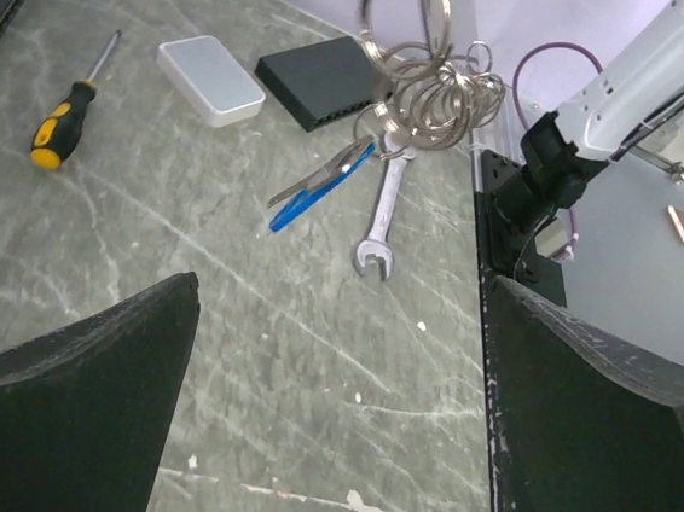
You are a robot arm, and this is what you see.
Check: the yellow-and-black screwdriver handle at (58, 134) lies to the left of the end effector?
Yes
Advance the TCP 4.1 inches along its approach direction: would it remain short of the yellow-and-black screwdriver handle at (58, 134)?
Yes
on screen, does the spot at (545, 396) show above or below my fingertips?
Below
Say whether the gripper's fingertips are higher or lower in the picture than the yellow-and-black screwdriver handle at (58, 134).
Lower
